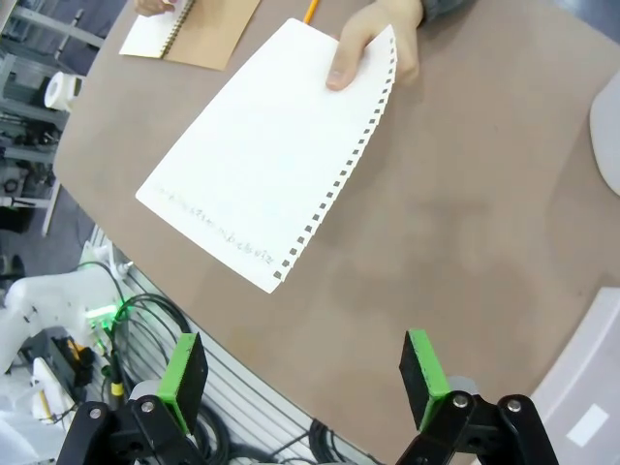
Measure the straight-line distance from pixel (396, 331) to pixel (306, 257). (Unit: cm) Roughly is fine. Approximately 13 centimetres.
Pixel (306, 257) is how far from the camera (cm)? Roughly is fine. Approximately 40 centimetres.
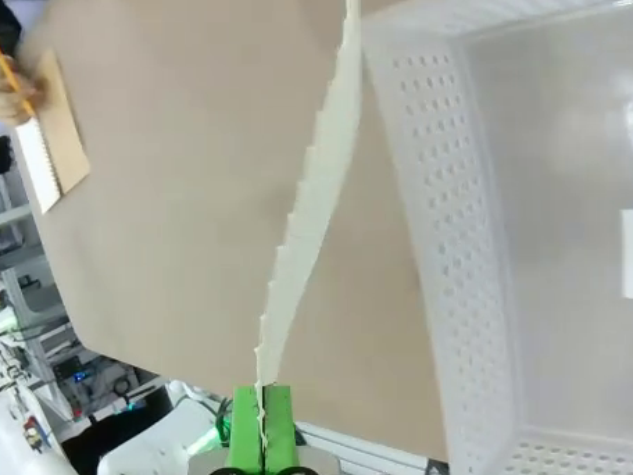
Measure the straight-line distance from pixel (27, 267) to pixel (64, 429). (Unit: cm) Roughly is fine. Approximately 96 centimetres.
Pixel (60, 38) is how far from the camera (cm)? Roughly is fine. Approximately 60 centimetres.
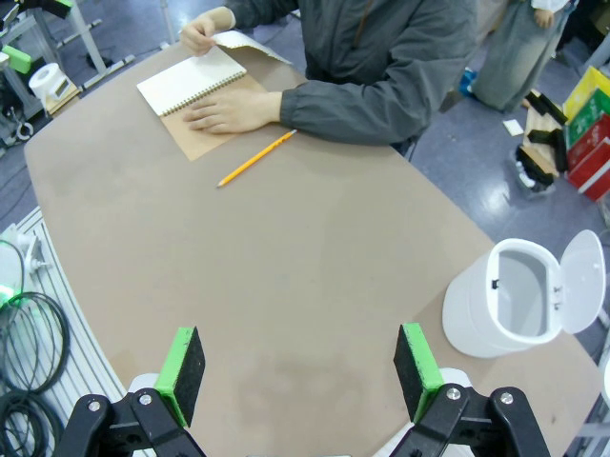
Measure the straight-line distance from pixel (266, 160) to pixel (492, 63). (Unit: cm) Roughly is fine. Approximately 180 centimetres.
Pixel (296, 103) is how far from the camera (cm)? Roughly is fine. Approximately 56 centimetres.
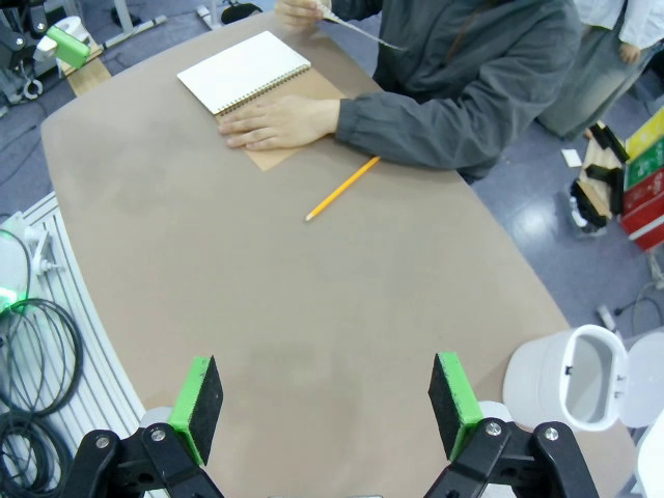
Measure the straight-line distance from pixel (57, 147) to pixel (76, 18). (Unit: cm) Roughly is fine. Approximately 144 centimetres.
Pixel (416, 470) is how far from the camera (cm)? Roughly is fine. Approximately 44 centimetres.
